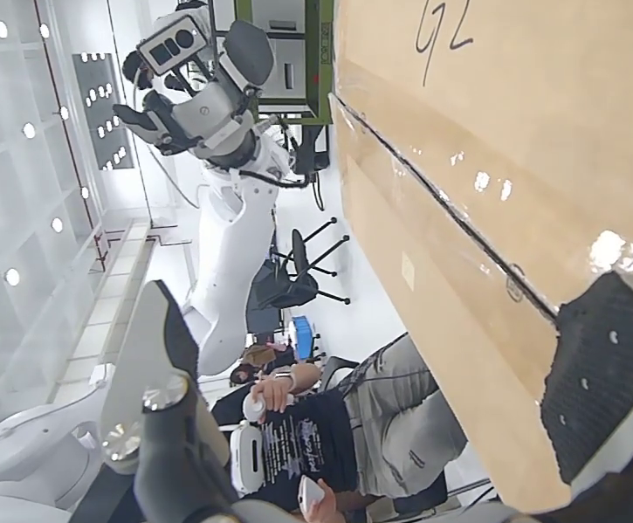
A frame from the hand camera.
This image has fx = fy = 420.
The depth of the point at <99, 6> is 233.7 in.
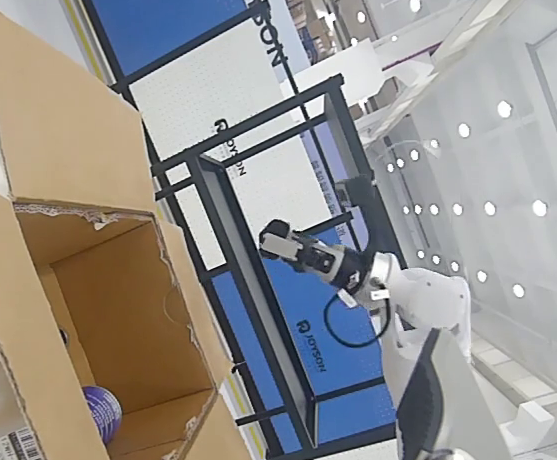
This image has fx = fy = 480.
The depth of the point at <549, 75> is 201.7 in.
